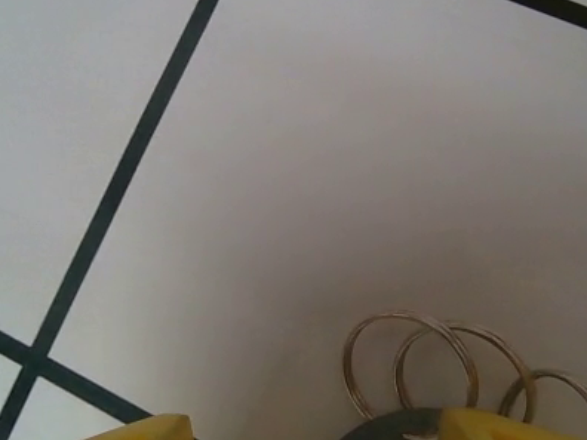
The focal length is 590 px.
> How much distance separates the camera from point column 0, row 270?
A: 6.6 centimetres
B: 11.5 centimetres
B
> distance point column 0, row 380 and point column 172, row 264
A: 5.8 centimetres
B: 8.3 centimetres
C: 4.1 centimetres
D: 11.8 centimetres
C
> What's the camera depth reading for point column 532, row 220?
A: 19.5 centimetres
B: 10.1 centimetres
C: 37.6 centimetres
B
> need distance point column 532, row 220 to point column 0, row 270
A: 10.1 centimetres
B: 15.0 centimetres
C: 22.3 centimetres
A
